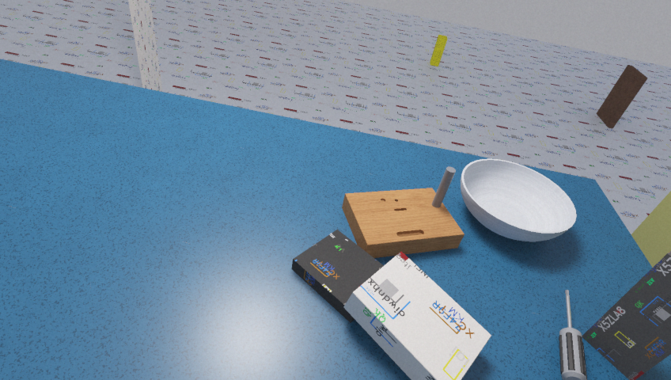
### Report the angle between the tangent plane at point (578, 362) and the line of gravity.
82 degrees

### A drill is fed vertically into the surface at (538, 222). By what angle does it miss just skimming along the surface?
58 degrees

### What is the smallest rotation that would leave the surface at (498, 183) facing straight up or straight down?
45 degrees

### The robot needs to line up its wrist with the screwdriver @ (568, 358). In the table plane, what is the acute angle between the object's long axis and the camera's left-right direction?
67 degrees

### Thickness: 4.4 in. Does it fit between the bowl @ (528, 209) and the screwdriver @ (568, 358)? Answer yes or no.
no

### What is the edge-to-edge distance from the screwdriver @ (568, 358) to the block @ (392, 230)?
5.2 in

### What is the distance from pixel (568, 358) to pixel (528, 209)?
10.0 in

